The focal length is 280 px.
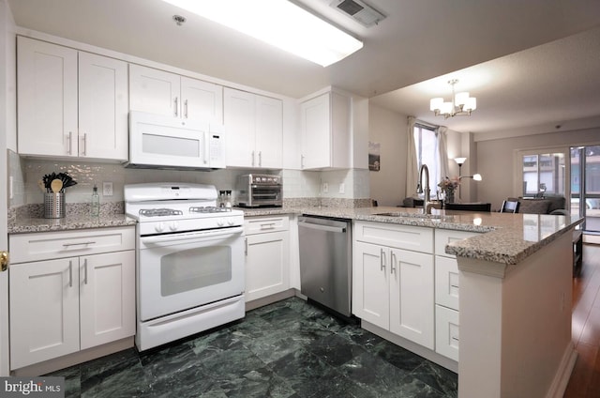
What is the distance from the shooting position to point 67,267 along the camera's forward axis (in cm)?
172

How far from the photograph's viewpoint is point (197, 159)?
247cm

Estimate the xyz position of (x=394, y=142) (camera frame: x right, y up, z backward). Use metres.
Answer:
(1.68, 1.01, -5.05)

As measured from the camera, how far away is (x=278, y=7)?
65.3 inches

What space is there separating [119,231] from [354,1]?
2.05 meters

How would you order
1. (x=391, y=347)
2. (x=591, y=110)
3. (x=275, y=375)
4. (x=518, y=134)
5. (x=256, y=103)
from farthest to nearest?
(x=518, y=134)
(x=591, y=110)
(x=256, y=103)
(x=391, y=347)
(x=275, y=375)

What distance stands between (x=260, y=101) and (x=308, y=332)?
227 cm

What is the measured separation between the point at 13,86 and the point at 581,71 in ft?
18.1

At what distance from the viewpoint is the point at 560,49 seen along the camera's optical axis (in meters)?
2.88

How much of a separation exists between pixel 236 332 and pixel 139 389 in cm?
73

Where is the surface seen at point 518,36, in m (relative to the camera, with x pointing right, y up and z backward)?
(1.53, 1.13, -1.98)

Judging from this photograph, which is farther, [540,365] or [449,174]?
[449,174]

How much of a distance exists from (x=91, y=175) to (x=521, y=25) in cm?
330

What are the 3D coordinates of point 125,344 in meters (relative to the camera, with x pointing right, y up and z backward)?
(-1.21, -1.00, -1.97)

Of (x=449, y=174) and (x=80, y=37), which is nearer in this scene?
(x=80, y=37)

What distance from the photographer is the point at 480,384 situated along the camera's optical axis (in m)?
0.84

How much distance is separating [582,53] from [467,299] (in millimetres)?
3730

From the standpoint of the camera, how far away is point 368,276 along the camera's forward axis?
2.13 m

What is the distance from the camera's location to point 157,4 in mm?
1654

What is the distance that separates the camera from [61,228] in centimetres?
168

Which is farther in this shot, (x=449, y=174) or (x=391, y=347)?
(x=449, y=174)

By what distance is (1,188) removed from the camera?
80 cm

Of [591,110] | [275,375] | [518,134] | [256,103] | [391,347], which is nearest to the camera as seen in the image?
[275,375]
